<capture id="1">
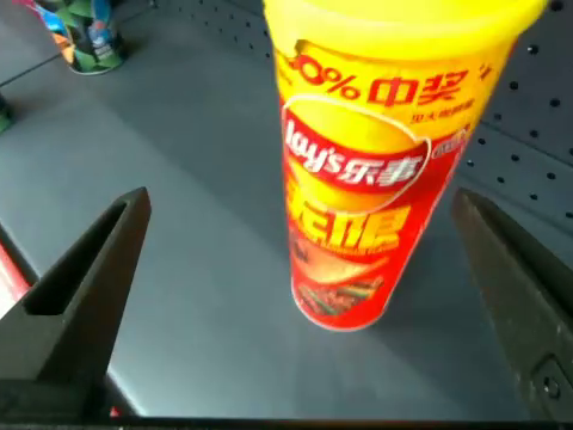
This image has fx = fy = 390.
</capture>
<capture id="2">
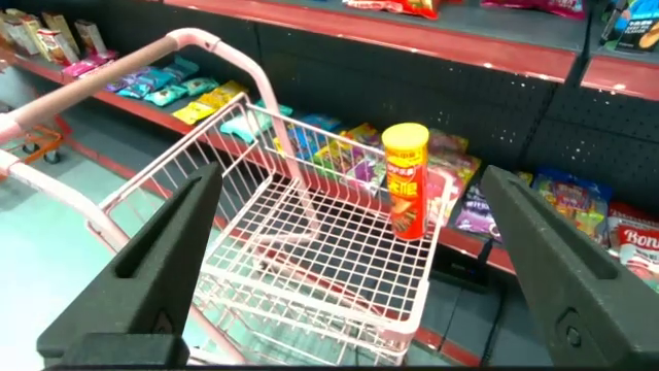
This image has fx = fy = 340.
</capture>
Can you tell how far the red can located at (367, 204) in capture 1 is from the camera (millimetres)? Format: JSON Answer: {"estimate_mm": 134}
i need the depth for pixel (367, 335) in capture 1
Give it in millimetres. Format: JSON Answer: {"estimate_mm": 253}
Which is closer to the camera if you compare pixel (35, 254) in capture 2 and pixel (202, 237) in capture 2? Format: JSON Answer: {"estimate": "pixel (202, 237) in capture 2"}
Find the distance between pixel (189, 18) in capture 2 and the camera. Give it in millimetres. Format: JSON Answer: {"estimate_mm": 1197}
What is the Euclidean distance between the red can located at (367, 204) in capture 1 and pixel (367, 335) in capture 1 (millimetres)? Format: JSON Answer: {"estimate_mm": 146}
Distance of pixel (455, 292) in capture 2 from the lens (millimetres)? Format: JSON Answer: {"estimate_mm": 1063}
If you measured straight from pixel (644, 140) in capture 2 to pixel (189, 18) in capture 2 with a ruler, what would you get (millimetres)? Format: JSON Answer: {"estimate_mm": 1366}
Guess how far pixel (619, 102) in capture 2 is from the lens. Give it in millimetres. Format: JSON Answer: {"estimate_mm": 693}
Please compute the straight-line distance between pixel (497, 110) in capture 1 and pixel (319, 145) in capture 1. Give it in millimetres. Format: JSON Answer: {"estimate_mm": 211}
